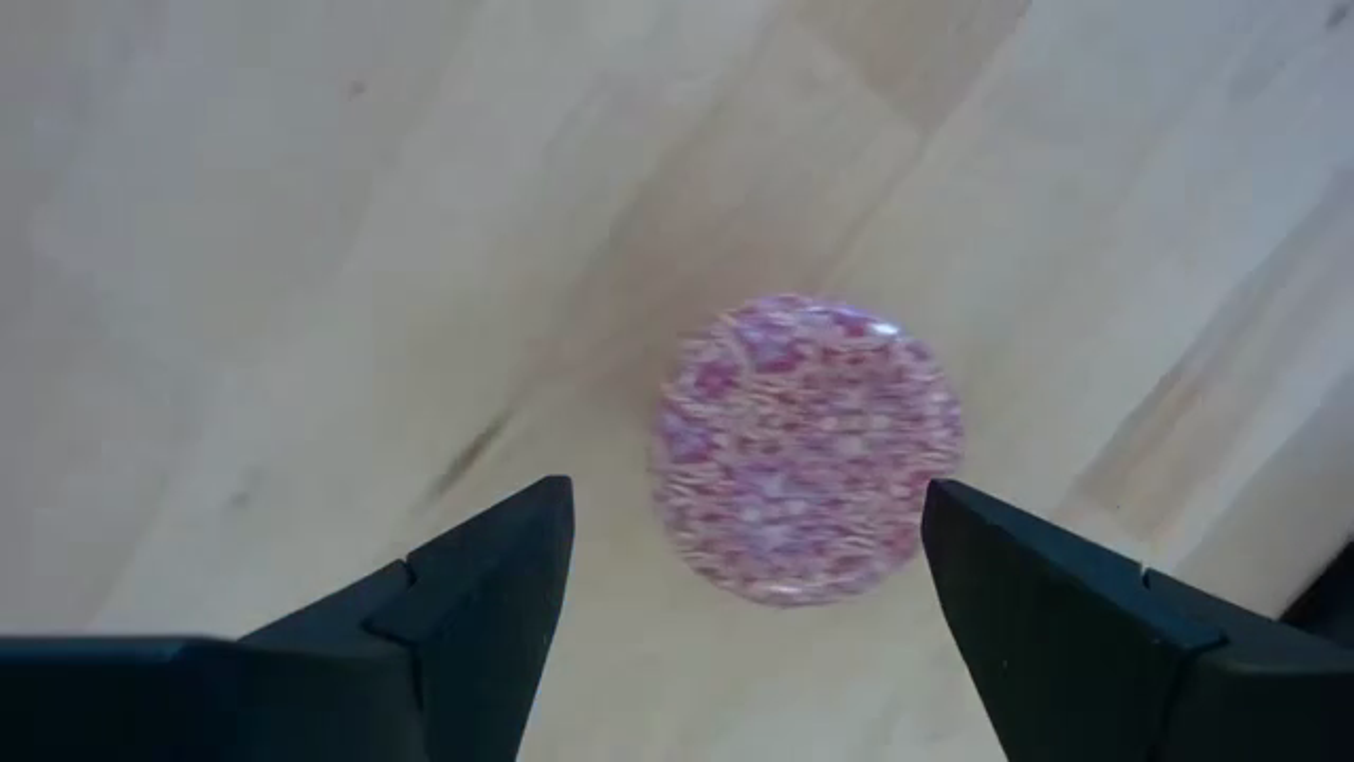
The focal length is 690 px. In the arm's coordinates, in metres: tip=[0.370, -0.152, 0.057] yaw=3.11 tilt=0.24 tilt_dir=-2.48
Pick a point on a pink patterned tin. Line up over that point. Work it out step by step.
Pink patterned tin: pixel (807, 447)
Going straight down, the gripper lands at: (725, 478)
Offset right in the picture ~ 0.015 m
Offset up in the picture ~ 0.005 m
Picture right, in the arm's axes = (cos(yaw), sin(yaw)) = (cos(3.11), sin(3.11)) = (-1.000, 0.032)
Picture up, in the arm's axes = (-sin(yaw), cos(yaw)) = (-0.032, -1.000)
Move = offset right * picture right + offset up * picture up = 0.015 * (-1.000, 0.032) + 0.005 * (-0.032, -1.000) = (-0.015, -0.005) m
Goal = tip + move = (0.370, -0.152) + (-0.015, -0.005) = (0.355, -0.157) m
Distance to move = sqrt((-0.015)**2 + (-0.005)**2) = 0.016 m
Lined up already (within 0.02 m)? 0.016 < 0.02, so yes
